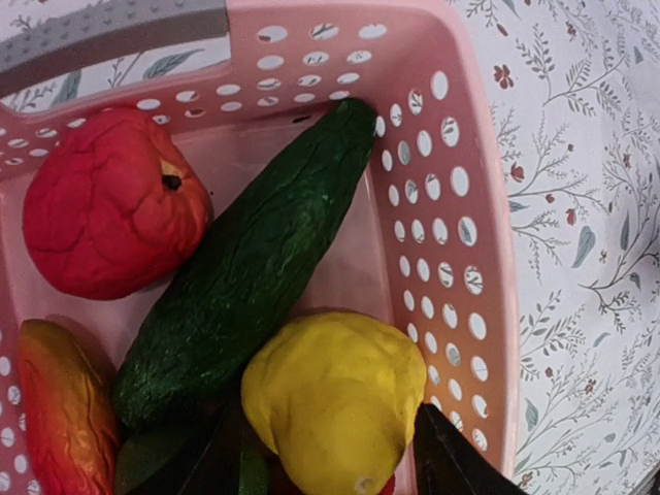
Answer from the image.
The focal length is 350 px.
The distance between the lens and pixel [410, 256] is 5.4 inches.
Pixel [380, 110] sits 5.3 inches from the camera.
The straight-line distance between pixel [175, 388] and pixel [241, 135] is 4.3 inches.
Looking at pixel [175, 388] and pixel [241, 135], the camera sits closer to pixel [175, 388].
